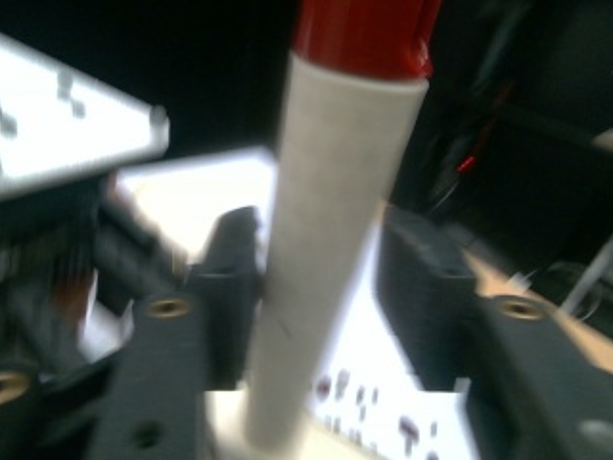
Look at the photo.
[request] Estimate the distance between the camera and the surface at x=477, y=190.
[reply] 193 cm
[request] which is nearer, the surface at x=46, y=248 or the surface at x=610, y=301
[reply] the surface at x=46, y=248
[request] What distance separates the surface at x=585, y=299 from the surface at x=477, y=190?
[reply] 62 cm
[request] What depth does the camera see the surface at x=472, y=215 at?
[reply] 193 cm
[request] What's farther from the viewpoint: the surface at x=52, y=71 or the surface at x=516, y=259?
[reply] the surface at x=516, y=259
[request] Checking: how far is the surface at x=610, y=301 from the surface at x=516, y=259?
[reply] 36 cm
